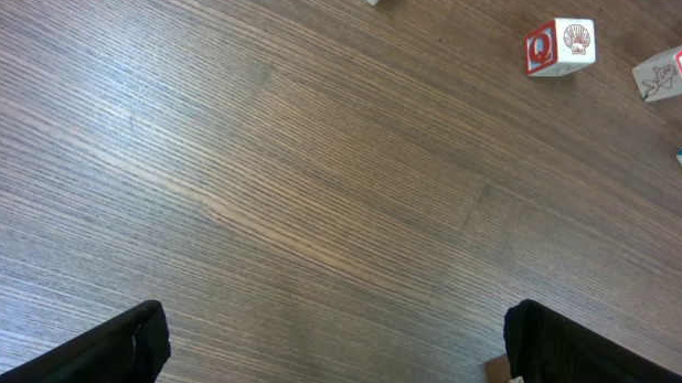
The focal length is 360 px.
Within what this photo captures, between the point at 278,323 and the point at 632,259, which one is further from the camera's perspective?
the point at 632,259

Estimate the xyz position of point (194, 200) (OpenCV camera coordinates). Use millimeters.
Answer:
(-87, 5, 213)

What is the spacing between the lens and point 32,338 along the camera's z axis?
19.4 centimetres

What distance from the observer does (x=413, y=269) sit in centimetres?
24.1

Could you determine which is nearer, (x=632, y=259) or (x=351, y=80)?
(x=351, y=80)

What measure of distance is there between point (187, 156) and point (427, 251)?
16.5cm

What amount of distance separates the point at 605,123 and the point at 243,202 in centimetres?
27.9

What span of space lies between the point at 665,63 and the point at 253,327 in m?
0.344

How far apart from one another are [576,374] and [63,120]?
252 millimetres

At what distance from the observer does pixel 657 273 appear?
0.932 feet

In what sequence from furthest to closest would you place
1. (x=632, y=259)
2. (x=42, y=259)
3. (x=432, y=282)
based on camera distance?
(x=632, y=259), (x=432, y=282), (x=42, y=259)

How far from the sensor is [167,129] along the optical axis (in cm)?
21.0

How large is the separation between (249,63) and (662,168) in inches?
13.01

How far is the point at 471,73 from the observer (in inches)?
9.95

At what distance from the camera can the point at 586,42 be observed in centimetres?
23.7

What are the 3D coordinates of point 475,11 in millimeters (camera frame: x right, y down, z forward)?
(96, -129, 254)

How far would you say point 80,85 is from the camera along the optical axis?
201 millimetres

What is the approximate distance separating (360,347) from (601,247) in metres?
0.202

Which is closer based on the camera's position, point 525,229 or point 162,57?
point 162,57

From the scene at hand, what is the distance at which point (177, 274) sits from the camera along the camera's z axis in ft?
0.689

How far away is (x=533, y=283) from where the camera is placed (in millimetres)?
260

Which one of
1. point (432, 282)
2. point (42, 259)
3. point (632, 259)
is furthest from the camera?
point (632, 259)

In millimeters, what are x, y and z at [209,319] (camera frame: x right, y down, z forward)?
(-79, 77, 213)
